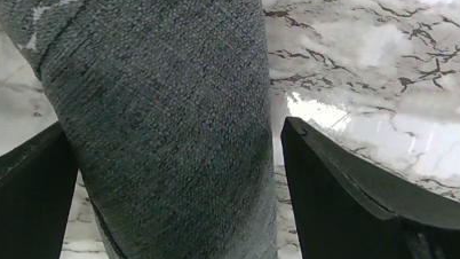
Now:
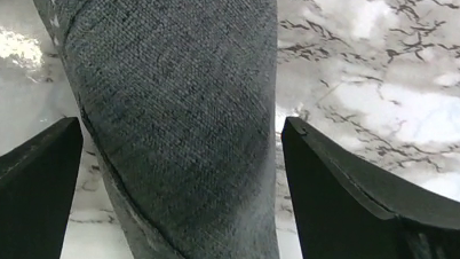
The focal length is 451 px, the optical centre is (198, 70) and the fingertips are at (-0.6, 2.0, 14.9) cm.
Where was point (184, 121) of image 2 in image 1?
[158, 173]
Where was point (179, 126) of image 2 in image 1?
[152, 178]
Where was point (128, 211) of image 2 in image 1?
[112, 251]
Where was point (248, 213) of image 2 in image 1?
[237, 258]
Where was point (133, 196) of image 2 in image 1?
[114, 238]
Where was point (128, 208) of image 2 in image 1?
[111, 248]
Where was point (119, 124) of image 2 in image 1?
[93, 173]
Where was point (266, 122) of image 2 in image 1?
[256, 165]
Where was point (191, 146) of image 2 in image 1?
[167, 198]
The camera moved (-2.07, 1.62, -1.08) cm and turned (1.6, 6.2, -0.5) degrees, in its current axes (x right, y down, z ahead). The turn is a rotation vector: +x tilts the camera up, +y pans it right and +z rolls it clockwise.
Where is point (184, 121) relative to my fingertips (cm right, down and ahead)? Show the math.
Same point in image 1: (158, 173)
Lens distortion: small
Corrected for the turn = (158, 173) rotated by (-1.6, -6.2, 0.5) degrees = (107, 188)
Shift in x = 107 - 184 = -77 px
Pixels from centre = 107 - 198 = -91 px
Depth = (focal length × move right - pixels from centre × move ahead) / shift = (451 × (-2.07) - (-91) × (-1.08)) / (-77) = (-933.57 - 98.28) / (-77) = -1031.85 / (-77) = 13.4 cm
Right of the camera = (x - centre x) × depth / focal length = (184 - 198) × 13.4 / 451 = -0.4 cm
Down from the camera = (y - centre y) × depth / focal length = (121 - 70) × 13.4 / 451 = 1.5 cm
From the fingertips = (right, down, depth) - fingertips = (-0.4, 1.5, 13.4) - (-0.6, 2.0, 14.9) = (0.2, -0.5, -1.5) cm
If I closed now, would that point be between the fingertips? maybe
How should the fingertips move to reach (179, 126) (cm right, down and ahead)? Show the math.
Same point in image 1: (152, 178)
Lens distortion: small
Corrected for the turn = (152, 178) rotated by (-1.6, -6.2, 0.5) degrees = (100, 193)
Shift in x = 100 - 179 = -79 px
Pixels from centre = 100 - 198 = -98 px
Depth = (focal length × move right - pixels from centre × move ahead) / shift = (451 × (-2.07) - (-98) × (-1.08)) / (-79) = (-933.57 - 105.84) / (-79) = -1039.41 / (-79) = 13.2 cm
Right of the camera = (x - centre x) × depth / focal length = (179 - 198) × 13.2 / 451 = -0.6 cm
Down from the camera = (y - centre y) × depth / focal length = (126 - 70) × 13.2 / 451 = 1.6 cm
From the fingertips = (right, down, depth) - fingertips = (-0.6, 1.6, 13.2) - (-0.6, 2.0, 14.9) = (0.0, -0.4, -1.7) cm
If I closed now, would that point be between the fingertips? maybe
